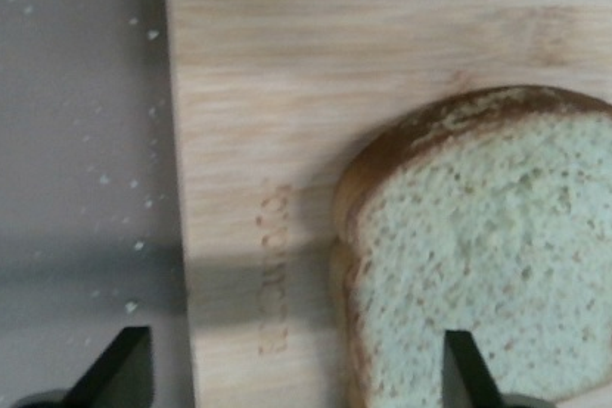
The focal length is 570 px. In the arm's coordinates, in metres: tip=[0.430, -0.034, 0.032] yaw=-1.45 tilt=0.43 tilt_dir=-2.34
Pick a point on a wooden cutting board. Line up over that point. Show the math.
Wooden cutting board: pixel (351, 8)
Where the gripper would land: (284, 294)
Error right in the image ≈ 0.021 m
Error up in the image ≈ 0.091 m
Image right, in the arm's axes = (cos(yaw), sin(yaw)) = (cos(-1.45), sin(-1.45)) = (0.121, -0.993)
Image up, in the arm's axes = (-sin(yaw), cos(yaw)) = (0.993, 0.121)
Move = error right × image right + error up × image up = 0.021 × (0.121, -0.993) + 0.091 × (0.993, 0.121) = (0.093, -0.010) m
Goal = tip + move = (0.430, -0.034) + (0.093, -0.010) = (0.523, -0.044) m
Length of the move = √(0.093² + (-0.010)²) = 0.094 m
Lined up before the move (within 0.02 m)? 0.094 ≥ 0.02, so no
